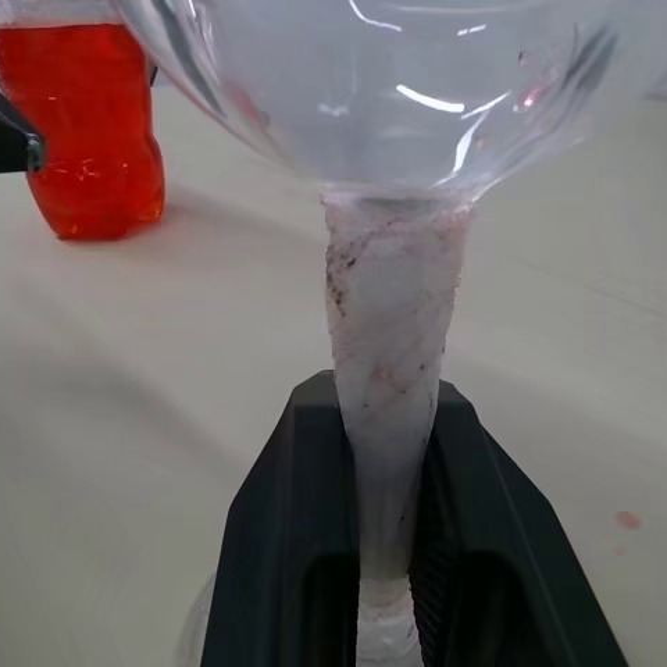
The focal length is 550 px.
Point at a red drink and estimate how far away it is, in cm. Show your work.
Pixel: (74, 77)
Edge pixels: (59, 27), (118, 236)
Size in pixels = sqrt((118 - 59)**2 + (236 - 27)**2) = 217 px
Real size ~ 9.6 cm
Depth = focal length * real size / size in pixels = 550 * 9.6 / 217 = 24.3 cm
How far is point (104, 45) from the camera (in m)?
0.237
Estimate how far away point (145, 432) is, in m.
0.163
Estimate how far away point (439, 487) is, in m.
0.065
